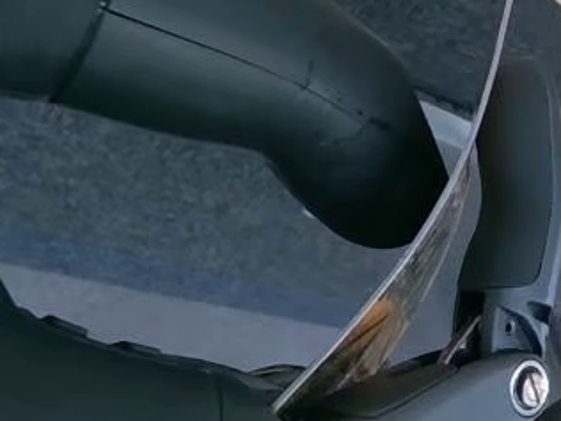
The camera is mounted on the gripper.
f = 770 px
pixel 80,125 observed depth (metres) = 1.21
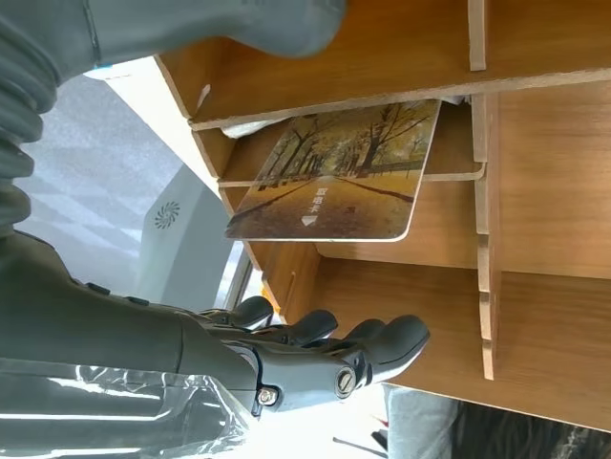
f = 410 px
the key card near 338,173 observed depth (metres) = 0.12
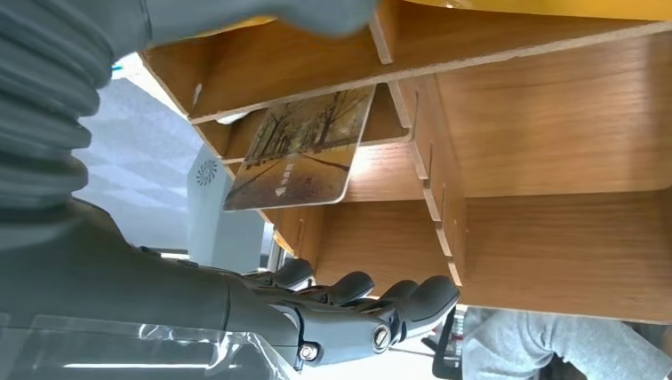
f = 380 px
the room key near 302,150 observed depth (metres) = 0.14
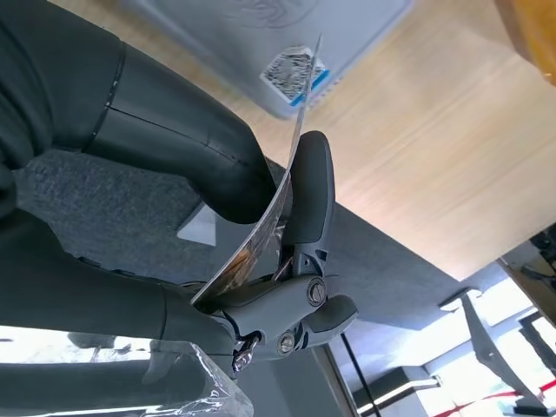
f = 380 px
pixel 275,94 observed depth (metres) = 0.16
